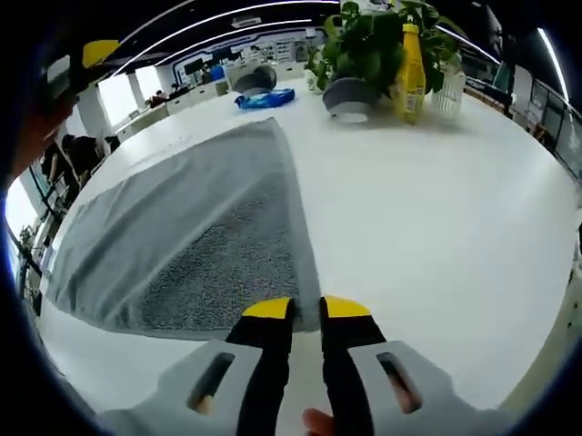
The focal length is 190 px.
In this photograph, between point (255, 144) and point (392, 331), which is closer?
point (392, 331)

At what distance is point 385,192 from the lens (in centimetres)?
18.7

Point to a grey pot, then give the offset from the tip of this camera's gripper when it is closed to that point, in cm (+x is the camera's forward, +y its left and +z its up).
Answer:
[351,93], offset (14.8, -7.5, 25.9)

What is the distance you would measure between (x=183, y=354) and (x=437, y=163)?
0.352 meters

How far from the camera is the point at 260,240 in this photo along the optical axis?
162 millimetres

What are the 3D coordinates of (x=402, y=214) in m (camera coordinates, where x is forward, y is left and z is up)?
(0.164, -0.095, -0.003)

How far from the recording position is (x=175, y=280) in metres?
0.138

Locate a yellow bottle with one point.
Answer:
(410, 63)

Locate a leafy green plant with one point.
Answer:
[368,42]

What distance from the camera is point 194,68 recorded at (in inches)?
149.41

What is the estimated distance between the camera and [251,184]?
0.218m

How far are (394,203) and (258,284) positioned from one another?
0.145 metres

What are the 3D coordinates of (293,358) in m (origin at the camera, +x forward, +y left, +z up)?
(0.095, 0.005, -0.092)

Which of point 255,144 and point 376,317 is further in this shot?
point 255,144

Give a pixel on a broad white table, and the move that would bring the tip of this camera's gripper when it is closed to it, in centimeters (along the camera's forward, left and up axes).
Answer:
(436, 208), offset (3.5, -12.9, 5.9)

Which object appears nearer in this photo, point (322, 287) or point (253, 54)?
point (322, 287)

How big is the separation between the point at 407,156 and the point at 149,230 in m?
0.352

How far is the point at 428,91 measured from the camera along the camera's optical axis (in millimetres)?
297

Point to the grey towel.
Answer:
(200, 236)

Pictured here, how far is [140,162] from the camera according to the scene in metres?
0.364

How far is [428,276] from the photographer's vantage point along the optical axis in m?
0.119

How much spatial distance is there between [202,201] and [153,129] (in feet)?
2.681
